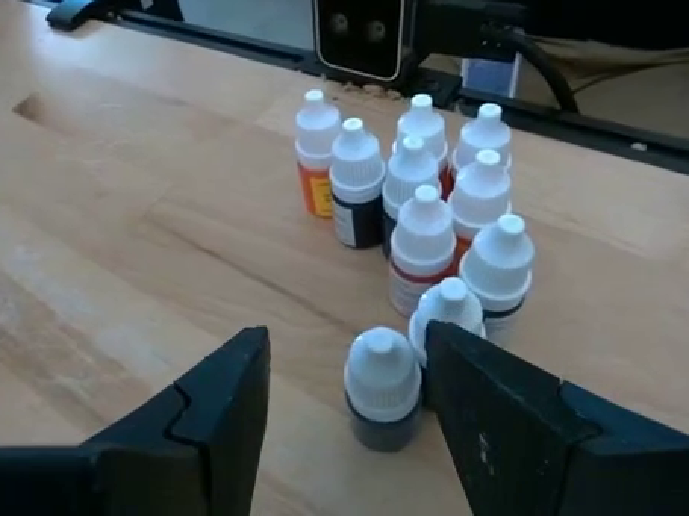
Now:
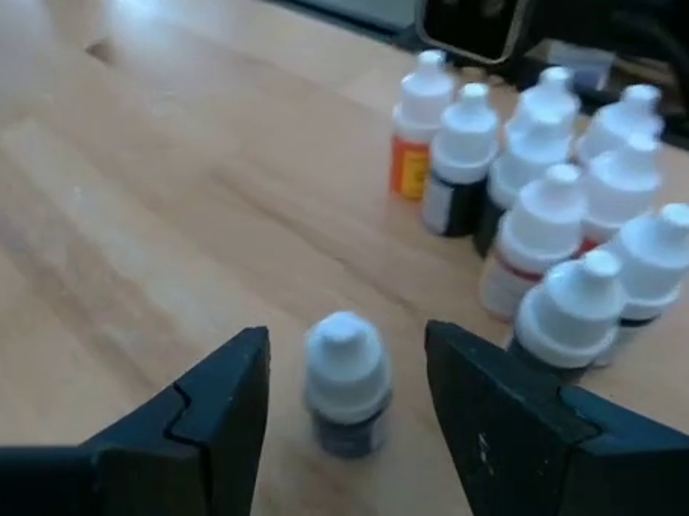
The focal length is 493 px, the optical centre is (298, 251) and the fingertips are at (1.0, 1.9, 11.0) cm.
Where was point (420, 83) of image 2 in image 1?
[310, 119]
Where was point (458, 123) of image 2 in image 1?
[343, 154]
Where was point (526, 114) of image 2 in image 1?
[402, 137]
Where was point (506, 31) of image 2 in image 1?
[396, 50]
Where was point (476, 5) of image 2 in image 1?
[362, 31]
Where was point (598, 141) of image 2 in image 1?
[465, 154]
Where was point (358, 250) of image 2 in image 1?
[282, 272]
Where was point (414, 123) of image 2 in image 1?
[312, 154]
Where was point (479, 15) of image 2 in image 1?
[366, 41]
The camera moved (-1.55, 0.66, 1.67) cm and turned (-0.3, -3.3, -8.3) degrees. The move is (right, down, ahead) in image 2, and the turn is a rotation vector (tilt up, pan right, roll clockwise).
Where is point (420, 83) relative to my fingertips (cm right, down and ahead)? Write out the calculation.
In image 1: (310, 119)
Lens distortion: small
With the camera's turn undone = (310, 119) rotated by (0.3, 3.3, 8.3) degrees = (358, 121)
Parallax in x = 358 − 420 = -62 px
Pixels from centre = 358 − 298 = 60 px
Depth = (focal length × move right − pixels from centre × move ahead) ÷ parallax = (493 × (-1.55) − 60 × 1.67) ÷ (-62) = (-764.15 − 100.2) ÷ (-62) = -864.35 ÷ (-62) = 13.9 cm
Right of the camera = (x − centre x) × depth ÷ focal length = (420 − 298) × 13.9 ÷ 493 = 3.4 cm
Down from the camera = (y − centre y) × depth ÷ focal length = (83 − 251) × 13.9 ÷ 493 = -4.7 cm
Offset = (right, down, depth) − fingertips = (3.4, -4.7, 13.9) − (1.0, 1.9, 11.0) = (2.4, -6.6, 2.9) cm
If I closed now, would that point be between the fingertips? no
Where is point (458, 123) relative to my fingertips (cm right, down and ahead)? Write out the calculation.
In image 1: (343, 154)
Lens distortion: small
With the camera's turn undone = (343, 154) rotated by (0.3, 3.3, 8.3) degrees = (386, 160)
Parallax in x = 386 − 458 = -72 px
Pixels from centre = 386 − 298 = 88 px
Depth = (focal length × move right − pixels from centre × move ahead) ÷ parallax = (493 × (-1.55) − 88 × 1.67) ÷ (-72) = (-764.15 − 146.96) ÷ (-72) = -911.11 ÷ (-72) = 12.7 cm
Right of the camera = (x − centre x) × depth ÷ focal length = (458 − 298) × 12.7 ÷ 493 = 4.1 cm
Down from the camera = (y − centre y) × depth ÷ focal length = (123 − 251) × 12.7 ÷ 493 = -3.3 cm
Offset = (right, down, depth) − fingertips = (4.1, -3.3, 12.7) − (1.0, 1.9, 11.0) = (3.1, -5.2, 1.7) cm
If I closed now, would that point be between the fingertips? no
